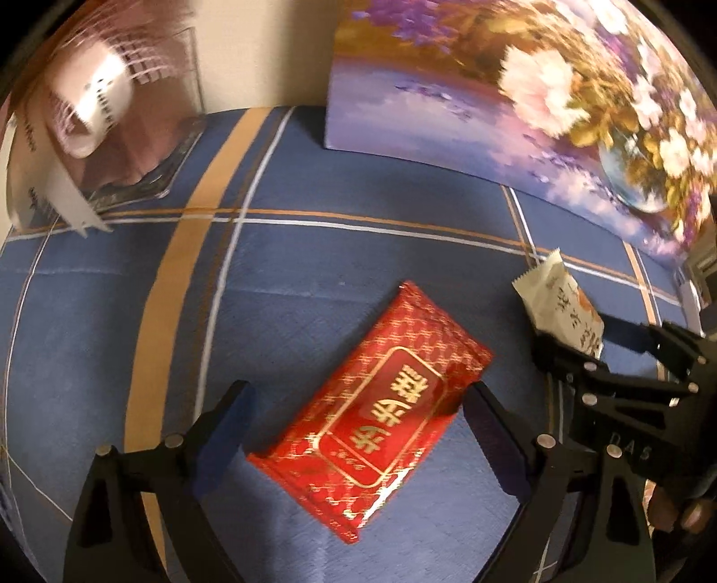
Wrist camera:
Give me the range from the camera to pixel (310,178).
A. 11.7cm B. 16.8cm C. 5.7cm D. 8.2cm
B.

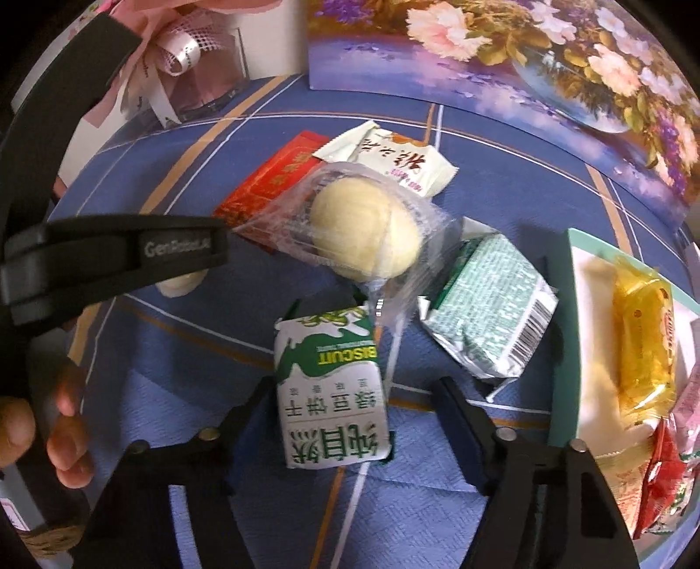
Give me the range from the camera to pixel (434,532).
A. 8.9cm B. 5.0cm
A.

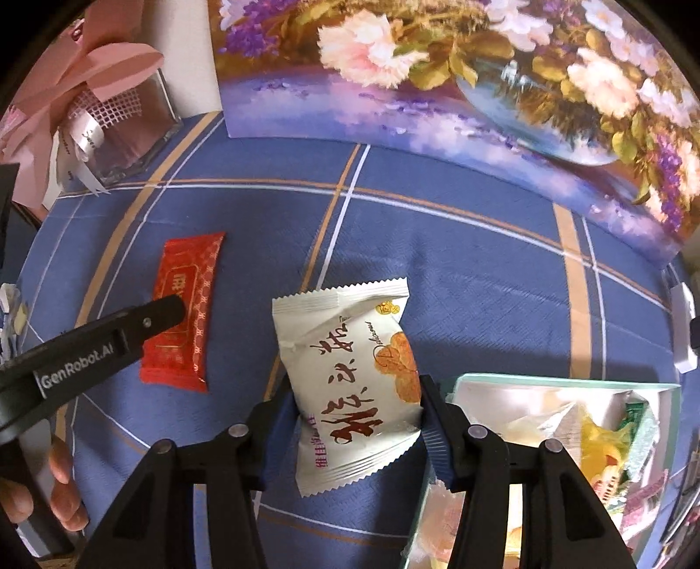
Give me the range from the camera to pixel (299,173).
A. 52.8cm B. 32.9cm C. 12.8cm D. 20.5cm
D.

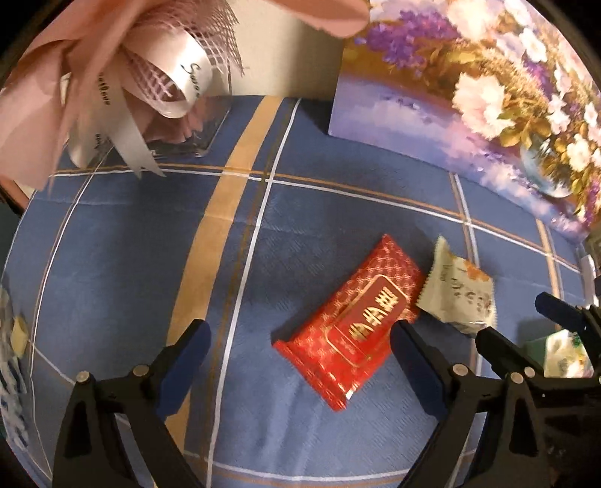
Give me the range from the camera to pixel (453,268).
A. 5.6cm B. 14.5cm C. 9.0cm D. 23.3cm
B.

